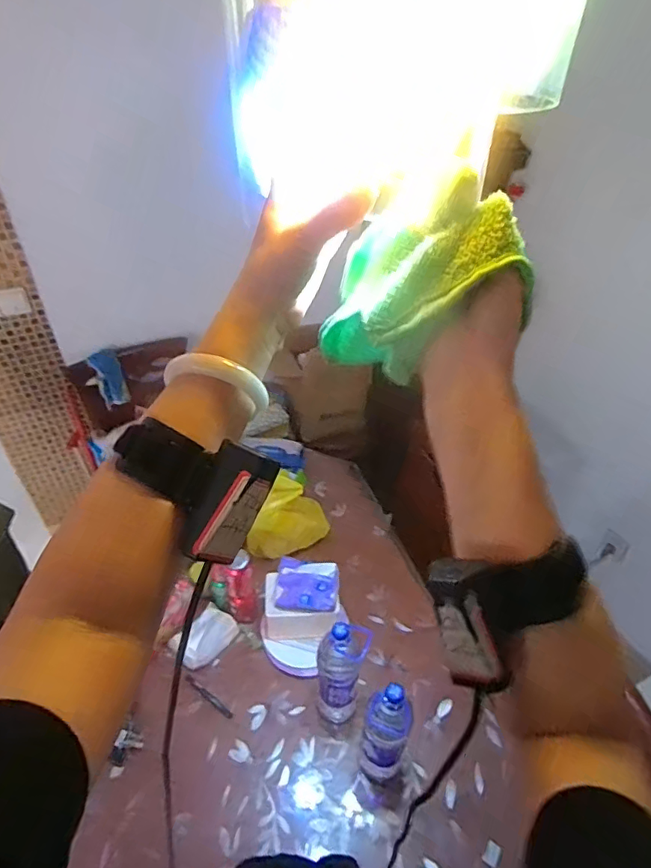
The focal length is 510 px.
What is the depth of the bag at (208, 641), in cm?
119.7
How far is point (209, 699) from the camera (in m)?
1.138
